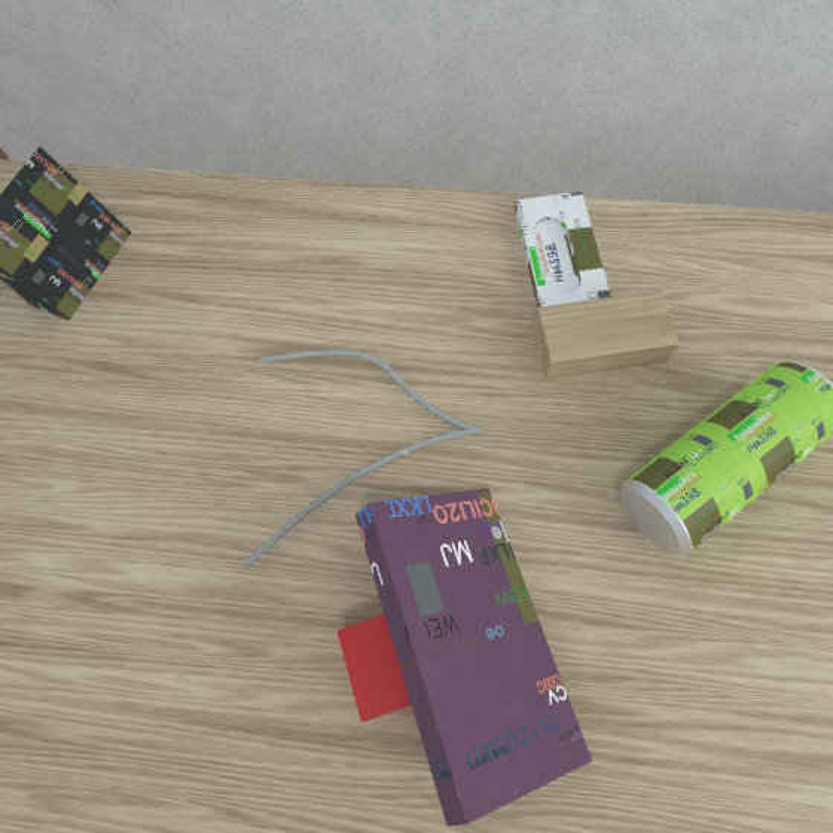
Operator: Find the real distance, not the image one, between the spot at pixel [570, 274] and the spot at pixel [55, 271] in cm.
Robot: 36.3
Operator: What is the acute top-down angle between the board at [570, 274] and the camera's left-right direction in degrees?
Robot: 82
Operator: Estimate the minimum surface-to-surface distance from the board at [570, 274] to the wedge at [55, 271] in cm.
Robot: 29.2
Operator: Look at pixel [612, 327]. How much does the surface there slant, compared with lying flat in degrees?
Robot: 0
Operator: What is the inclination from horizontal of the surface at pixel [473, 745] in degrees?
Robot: 35
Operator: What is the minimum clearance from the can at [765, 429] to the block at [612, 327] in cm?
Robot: 4.7
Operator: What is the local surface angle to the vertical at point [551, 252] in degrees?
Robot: 90
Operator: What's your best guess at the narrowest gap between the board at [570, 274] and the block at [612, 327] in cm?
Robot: 0.8
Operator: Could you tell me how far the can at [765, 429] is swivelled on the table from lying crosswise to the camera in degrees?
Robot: 36
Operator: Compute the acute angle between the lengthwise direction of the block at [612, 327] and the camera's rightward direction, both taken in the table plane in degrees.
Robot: 8
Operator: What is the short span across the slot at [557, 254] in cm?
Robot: 2.5
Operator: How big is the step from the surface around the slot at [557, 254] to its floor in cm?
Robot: 0.5
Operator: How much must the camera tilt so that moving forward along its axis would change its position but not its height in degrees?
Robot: 68
